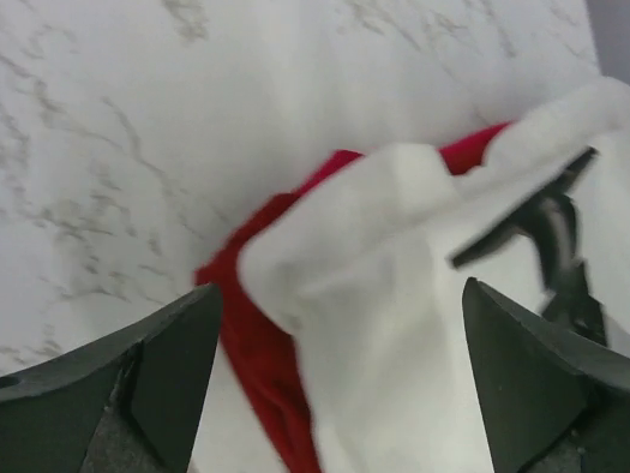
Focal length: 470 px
the spot at pixel (316, 450) vs the spot at pixel (538, 361) depth delta ... 11.5 cm
nearer the camera, the spot at pixel (511, 161) or the spot at pixel (421, 202) ... The spot at pixel (421, 202)
lens-to-spot at pixel (475, 423) distance ... 18.2 cm
the spot at pixel (155, 142) camera range ... 20.5 cm
the spot at pixel (106, 300) camera range ... 18.8 cm
spatial distance the spot at pixel (538, 361) to the spot at pixel (475, 423) ... 10.7 cm
